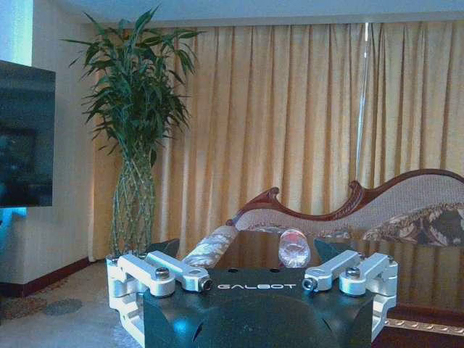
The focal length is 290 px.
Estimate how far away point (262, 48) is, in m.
2.603
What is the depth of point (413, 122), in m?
2.448
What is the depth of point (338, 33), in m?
2.509
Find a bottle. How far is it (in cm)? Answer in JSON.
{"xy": [294, 247], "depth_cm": 59.6}
